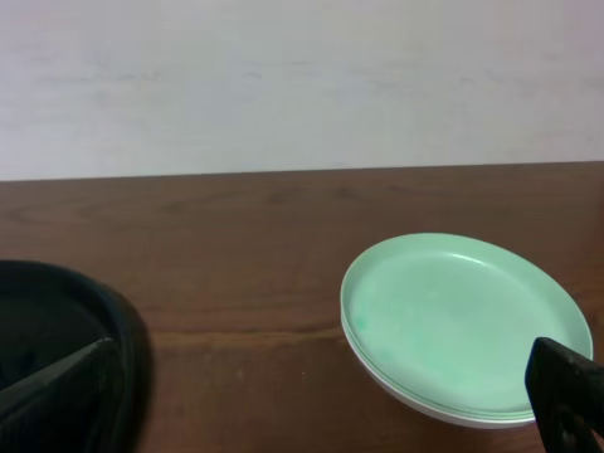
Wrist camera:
The gripper tips — how far from the plate at (x=452, y=303)?
Answer:
11.1 inches
